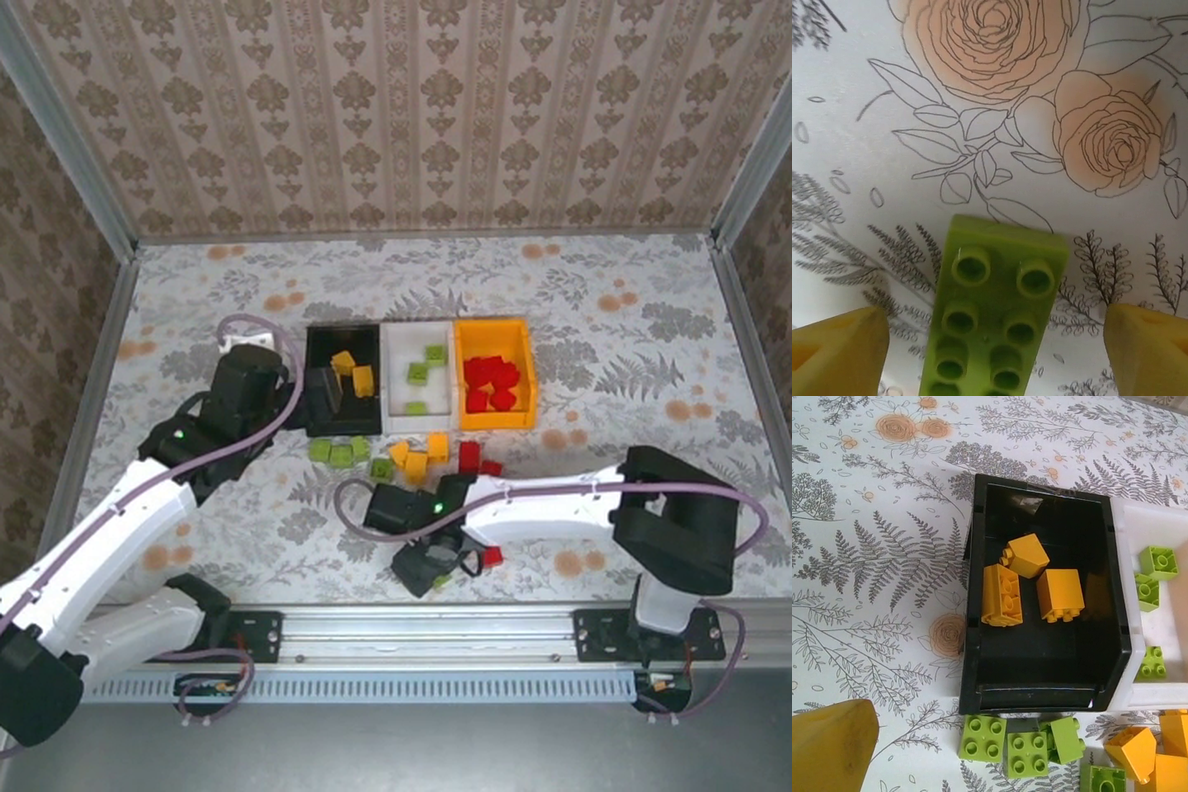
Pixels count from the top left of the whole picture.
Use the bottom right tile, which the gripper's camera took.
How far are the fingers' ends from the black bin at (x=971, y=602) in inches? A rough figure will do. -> approx 5 inches
